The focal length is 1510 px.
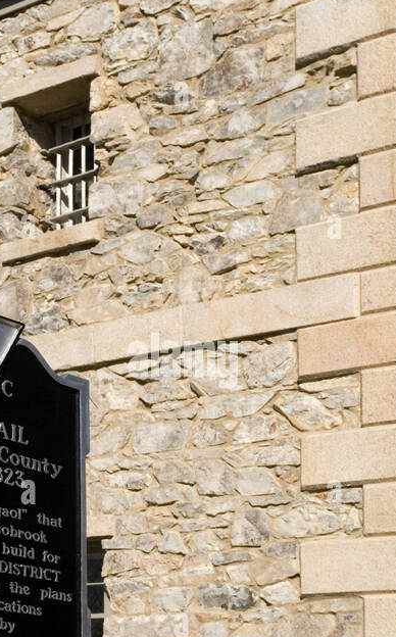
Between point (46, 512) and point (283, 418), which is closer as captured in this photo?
point (46, 512)

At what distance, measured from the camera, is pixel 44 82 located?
1291 centimetres

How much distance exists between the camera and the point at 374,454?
10203mm

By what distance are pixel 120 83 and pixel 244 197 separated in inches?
69.3

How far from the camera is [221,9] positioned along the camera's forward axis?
39.1ft

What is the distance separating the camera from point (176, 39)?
12.2 m

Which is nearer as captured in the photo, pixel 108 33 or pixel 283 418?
pixel 283 418

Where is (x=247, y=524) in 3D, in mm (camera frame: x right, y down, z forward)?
(354, 1469, 10764)

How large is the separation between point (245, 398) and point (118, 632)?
204 cm

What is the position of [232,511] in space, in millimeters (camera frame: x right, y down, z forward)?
(247, 1395, 10877)

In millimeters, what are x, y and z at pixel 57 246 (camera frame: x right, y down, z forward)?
(-1148, -587, 12436)

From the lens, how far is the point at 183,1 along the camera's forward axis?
1223 centimetres

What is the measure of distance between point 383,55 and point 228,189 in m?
1.56

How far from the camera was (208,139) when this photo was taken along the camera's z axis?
11.8 m

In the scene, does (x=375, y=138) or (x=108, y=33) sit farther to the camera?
(x=108, y=33)

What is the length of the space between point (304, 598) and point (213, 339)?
2.11 metres

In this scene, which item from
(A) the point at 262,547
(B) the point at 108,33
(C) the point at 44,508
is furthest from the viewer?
(B) the point at 108,33

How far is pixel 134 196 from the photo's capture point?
12.1m

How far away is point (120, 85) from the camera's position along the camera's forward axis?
12464 mm

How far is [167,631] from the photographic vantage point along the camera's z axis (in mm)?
11030

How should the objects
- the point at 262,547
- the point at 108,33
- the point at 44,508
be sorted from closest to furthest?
the point at 44,508 → the point at 262,547 → the point at 108,33

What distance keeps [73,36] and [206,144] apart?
6.28 feet

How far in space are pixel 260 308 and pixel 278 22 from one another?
221cm
